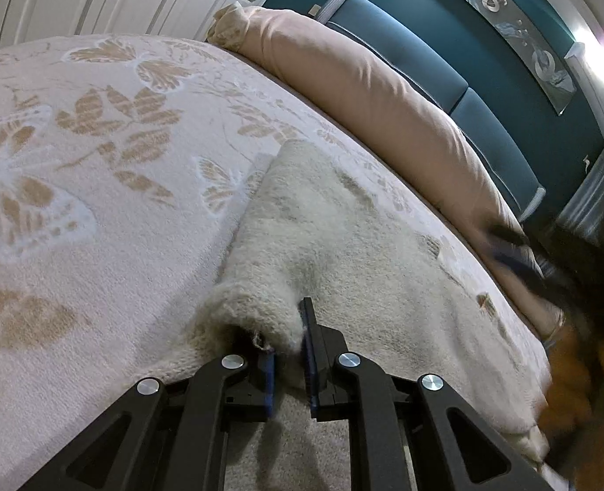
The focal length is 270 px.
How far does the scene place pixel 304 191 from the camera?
17.4cm

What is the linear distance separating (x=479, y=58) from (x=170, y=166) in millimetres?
1829

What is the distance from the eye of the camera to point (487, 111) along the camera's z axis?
1187mm

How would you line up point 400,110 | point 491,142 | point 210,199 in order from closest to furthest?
point 210,199 → point 400,110 → point 491,142

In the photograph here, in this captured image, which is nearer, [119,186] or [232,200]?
[119,186]

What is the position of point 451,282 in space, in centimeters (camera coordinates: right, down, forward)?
(16.6, 4.1, 26.7)

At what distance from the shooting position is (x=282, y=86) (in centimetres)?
45.7

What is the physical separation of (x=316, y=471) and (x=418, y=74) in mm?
1614

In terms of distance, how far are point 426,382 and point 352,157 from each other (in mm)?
373

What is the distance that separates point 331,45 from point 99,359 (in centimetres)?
62.5

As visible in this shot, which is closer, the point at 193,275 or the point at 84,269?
the point at 84,269

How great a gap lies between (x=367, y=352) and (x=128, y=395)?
0.360 ft

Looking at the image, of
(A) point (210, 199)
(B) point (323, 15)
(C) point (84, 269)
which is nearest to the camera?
(C) point (84, 269)

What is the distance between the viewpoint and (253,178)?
6.93 inches

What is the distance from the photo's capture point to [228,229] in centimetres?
13.0

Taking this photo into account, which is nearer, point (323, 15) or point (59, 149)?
point (59, 149)

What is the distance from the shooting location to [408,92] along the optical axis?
1.674 feet

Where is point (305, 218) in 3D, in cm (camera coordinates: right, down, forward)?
(0.2, -1.6, 15.4)

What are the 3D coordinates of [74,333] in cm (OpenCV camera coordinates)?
(-6.7, 2.7, 5.6)

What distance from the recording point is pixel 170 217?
0.111 meters

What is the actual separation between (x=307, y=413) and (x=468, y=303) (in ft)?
0.835

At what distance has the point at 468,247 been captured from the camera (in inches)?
23.22

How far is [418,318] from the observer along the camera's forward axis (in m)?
0.173
